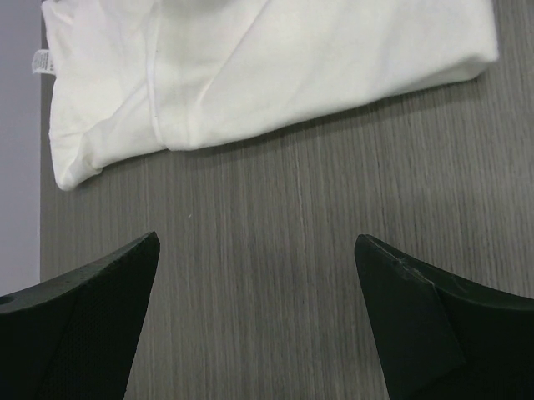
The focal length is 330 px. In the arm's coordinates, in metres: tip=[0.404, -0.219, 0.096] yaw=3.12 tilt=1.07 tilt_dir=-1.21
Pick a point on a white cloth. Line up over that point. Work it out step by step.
White cloth: at (218, 62)
Spot straight below the gripper: (329, 236)
Error right in the picture ~ -0.078 m
Error up in the picture ~ 0.132 m
Picture right, in the arm's axes = (cos(yaw), sin(yaw)) = (cos(3.12), sin(3.12)) = (-1.000, 0.022)
Picture up, in the arm's axes = (-sin(yaw), cos(yaw)) = (-0.022, -1.000)
Move = error right * picture right + error up * picture up = -0.078 * (-1.000, 0.022) + 0.132 * (-0.022, -1.000) = (0.075, -0.134) m
Target = tip + move = (0.404, -0.219) + (0.075, -0.134) = (0.479, -0.353) m
Distance to move = sqrt(0.075**2 + (-0.134)**2) = 0.154 m
Lined up before moving (within 0.02 m)? 0.154 >= 0.02, so no
